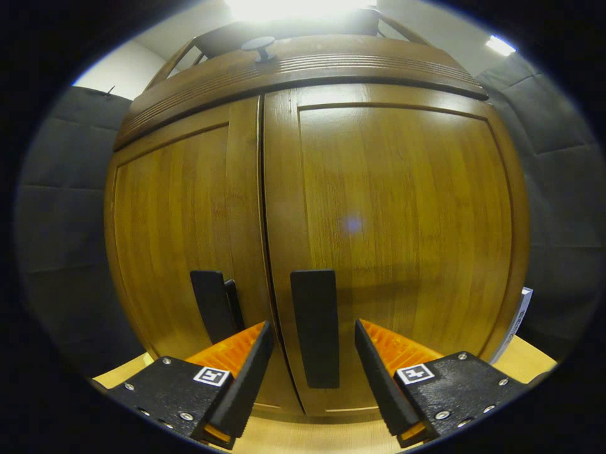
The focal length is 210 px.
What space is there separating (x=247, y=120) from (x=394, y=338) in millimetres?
239

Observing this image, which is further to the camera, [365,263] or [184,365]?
[365,263]

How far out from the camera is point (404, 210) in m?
0.148

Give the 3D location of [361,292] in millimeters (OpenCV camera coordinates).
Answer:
(49, 62, 156)

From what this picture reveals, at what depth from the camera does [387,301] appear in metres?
0.153

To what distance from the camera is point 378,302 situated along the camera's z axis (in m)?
0.155

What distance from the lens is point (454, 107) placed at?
130mm

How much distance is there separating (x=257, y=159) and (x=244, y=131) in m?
0.039

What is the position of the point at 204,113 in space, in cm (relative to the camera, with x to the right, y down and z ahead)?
(-11.3, -14.5, 17.4)

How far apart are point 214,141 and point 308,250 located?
151 millimetres

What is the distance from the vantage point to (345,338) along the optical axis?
0.159m

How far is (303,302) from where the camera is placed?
140 millimetres

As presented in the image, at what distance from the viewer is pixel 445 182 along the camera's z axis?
0.140 meters

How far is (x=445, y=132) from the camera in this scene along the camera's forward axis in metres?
0.135

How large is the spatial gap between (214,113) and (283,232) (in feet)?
0.543

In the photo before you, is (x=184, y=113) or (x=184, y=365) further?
(x=184, y=113)

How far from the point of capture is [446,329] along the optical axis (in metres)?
0.143

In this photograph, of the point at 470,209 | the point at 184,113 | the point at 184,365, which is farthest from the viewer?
the point at 184,113

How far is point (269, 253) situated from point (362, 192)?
0.313 ft

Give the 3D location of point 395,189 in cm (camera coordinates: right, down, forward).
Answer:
(7.4, -3.5, 14.9)

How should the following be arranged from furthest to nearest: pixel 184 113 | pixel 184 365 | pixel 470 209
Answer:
pixel 184 113 → pixel 470 209 → pixel 184 365

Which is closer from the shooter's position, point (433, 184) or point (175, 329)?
point (433, 184)

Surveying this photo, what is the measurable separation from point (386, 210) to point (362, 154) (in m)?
0.056
